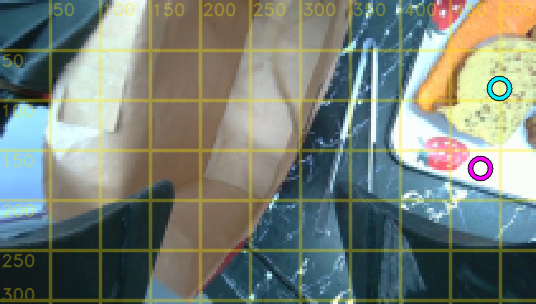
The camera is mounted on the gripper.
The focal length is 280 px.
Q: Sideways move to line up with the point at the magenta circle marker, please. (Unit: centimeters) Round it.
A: 27 centimeters to the right.
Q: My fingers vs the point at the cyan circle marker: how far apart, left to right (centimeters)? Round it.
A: 26 centimeters to the right.
